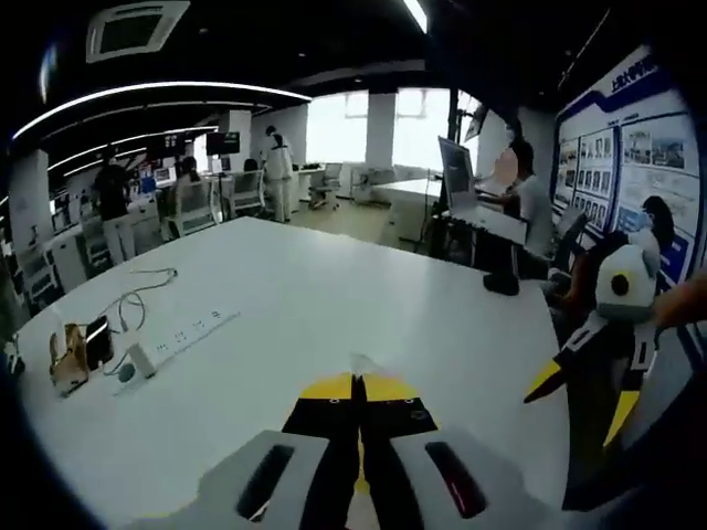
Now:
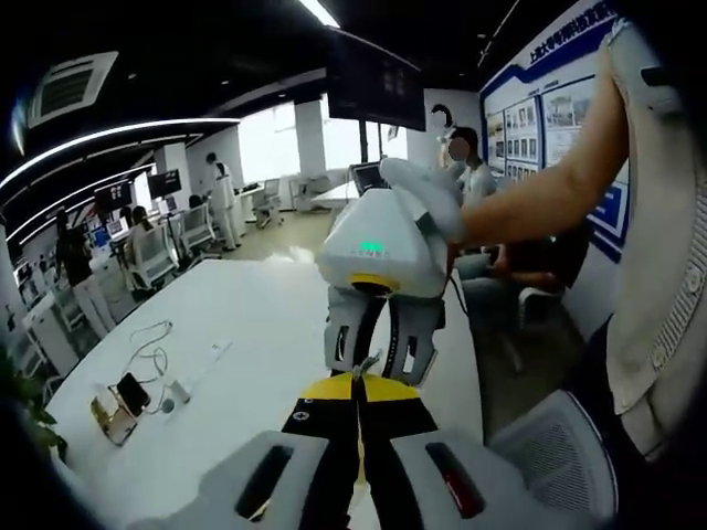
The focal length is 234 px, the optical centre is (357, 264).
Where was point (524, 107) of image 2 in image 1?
[601, 137]
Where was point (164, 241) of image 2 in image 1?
[209, 197]
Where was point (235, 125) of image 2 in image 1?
[306, 103]
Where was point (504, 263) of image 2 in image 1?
[574, 295]
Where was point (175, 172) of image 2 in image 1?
[235, 135]
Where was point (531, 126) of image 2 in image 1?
[607, 158]
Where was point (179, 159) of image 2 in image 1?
[243, 127]
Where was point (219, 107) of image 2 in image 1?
[291, 82]
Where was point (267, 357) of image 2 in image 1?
[280, 349]
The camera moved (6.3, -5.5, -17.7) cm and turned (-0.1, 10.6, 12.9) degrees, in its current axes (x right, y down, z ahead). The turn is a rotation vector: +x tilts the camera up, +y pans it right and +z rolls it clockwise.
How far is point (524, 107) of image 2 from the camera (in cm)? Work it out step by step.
In image 1: (601, 137)
Lens distortion: too large to triangulate
Estimated depth ≈ 168.9 cm
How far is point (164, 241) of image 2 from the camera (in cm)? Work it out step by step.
In image 1: (209, 197)
Lens distortion: too large to triangulate
Estimated depth ≈ 189.6 cm
